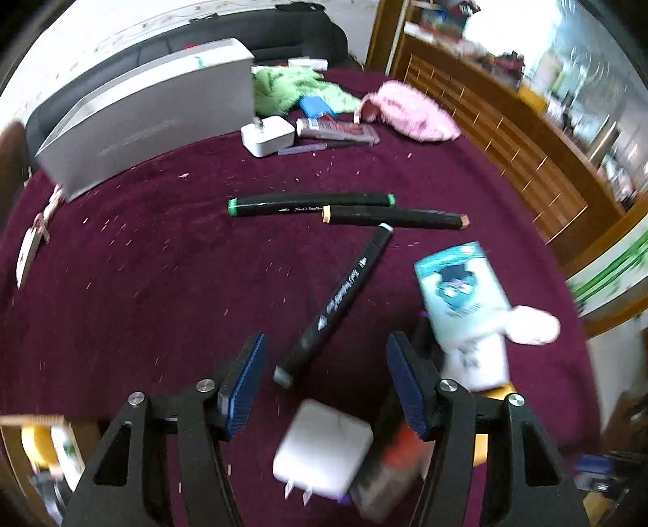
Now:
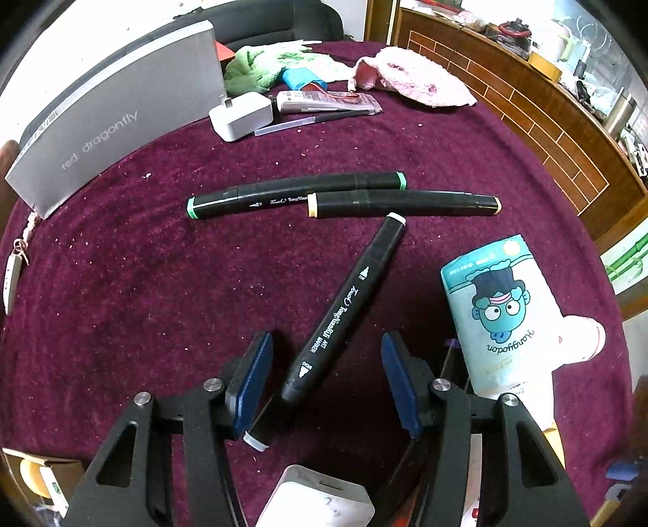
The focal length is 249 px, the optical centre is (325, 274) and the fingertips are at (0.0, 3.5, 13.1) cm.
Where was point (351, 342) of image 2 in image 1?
[351, 310]
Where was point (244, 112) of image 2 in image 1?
[272, 135]
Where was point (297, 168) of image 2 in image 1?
[313, 184]
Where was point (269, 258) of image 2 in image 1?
[291, 250]
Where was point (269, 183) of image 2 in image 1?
[291, 194]
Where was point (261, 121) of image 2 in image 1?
[285, 144]
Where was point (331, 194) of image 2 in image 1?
[340, 207]
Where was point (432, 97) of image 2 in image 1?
[421, 133]
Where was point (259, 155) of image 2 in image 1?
[282, 171]
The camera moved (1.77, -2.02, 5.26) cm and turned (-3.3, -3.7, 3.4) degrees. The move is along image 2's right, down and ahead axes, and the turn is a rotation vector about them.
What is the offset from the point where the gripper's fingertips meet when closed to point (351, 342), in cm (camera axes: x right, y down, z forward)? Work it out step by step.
In image 1: (351, 310)
Lens distortion: small
Without the rotation = (351, 310) rotated by (3.3, 3.7, -3.4) degrees = (369, 294)
Parallax in y = 294 - 342 = -48 px
Pixels from centre = 294 - 274 = 20 px
Depth = (focal length × move down - pixels from centre × move ahead) / parallax = (249 × (-2.02) - 20 × 5.26) / (-48) = (-502.98 - 105.2) / (-48) = -608.18 / (-48) = 12.7 cm
Right of the camera ≈ 1.4 cm
Down from the camera ≈ 3.6 cm
Offset = (right, down, depth) - fingertips = (1.4, 3.6, 12.7) - (0.0, 3.5, 13.1) = (1.4, 0.1, -0.4) cm
If I closed now, would that point be between the fingertips? yes
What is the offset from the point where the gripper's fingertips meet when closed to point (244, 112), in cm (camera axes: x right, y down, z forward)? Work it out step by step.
In image 1: (272, 135)
Lens distortion: too large to triangulate
Depth ≈ 16.6 cm
Right of the camera ≈ -6.7 cm
Down from the camera ≈ -13.4 cm
Offset = (right, down, depth) - fingertips = (-6.7, -13.4, 16.6) - (0.0, 3.5, 13.1) = (-6.7, -16.9, 3.5) cm
If I closed now, would that point be between the fingertips? no
